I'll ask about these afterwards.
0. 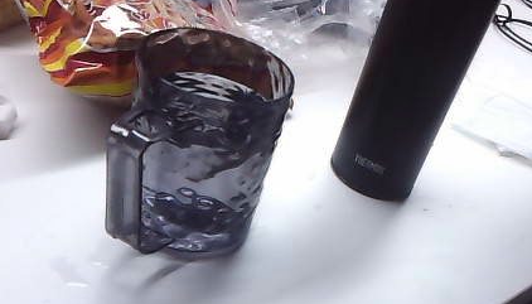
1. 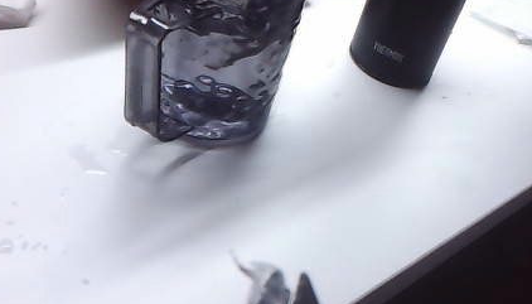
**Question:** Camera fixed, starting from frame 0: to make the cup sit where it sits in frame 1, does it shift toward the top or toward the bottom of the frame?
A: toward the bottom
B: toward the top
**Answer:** B

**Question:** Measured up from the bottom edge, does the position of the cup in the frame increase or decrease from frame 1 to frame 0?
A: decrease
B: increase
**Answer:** A

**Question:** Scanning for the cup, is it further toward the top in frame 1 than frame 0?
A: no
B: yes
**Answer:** B

